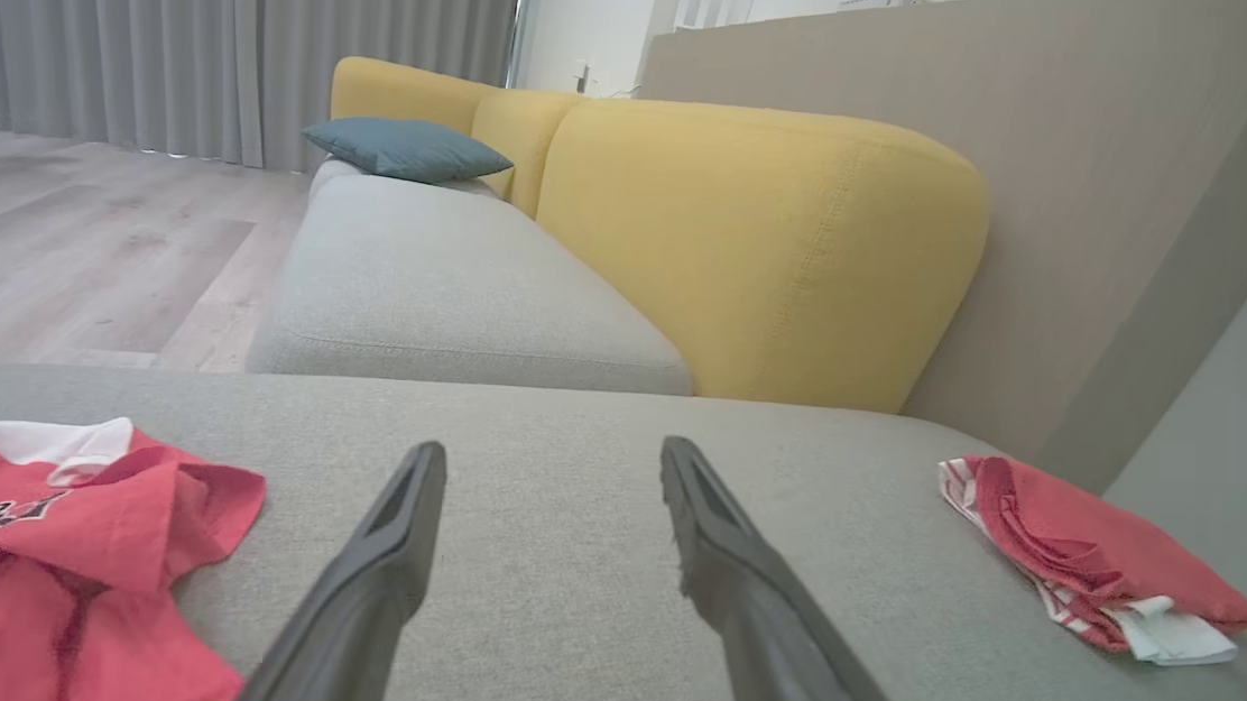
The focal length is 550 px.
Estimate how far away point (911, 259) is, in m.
0.669
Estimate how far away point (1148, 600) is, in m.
0.339
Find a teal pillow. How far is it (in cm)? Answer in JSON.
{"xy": [406, 147], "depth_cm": 155.7}
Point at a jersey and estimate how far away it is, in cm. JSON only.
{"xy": [0, 587], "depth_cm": 18.0}
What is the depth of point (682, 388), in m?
0.764
